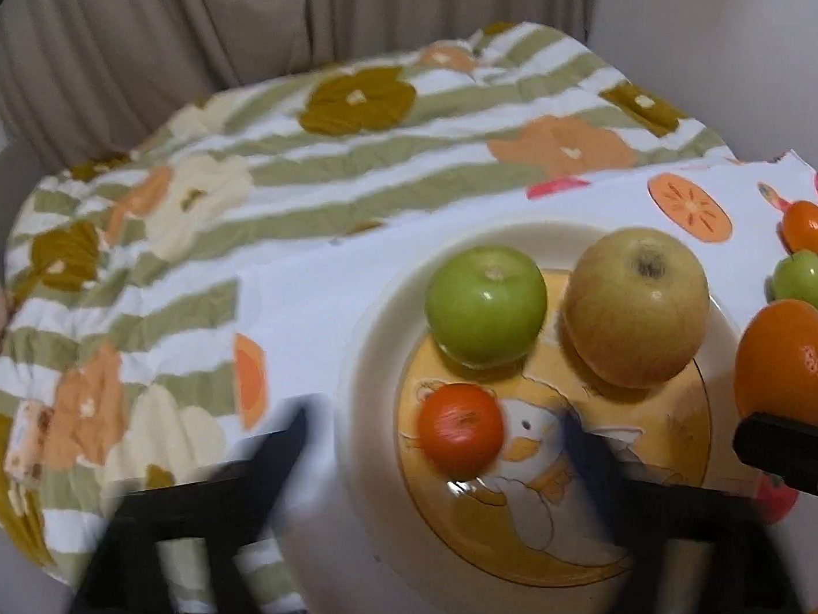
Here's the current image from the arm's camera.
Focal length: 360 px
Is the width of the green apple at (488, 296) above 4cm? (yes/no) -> Yes
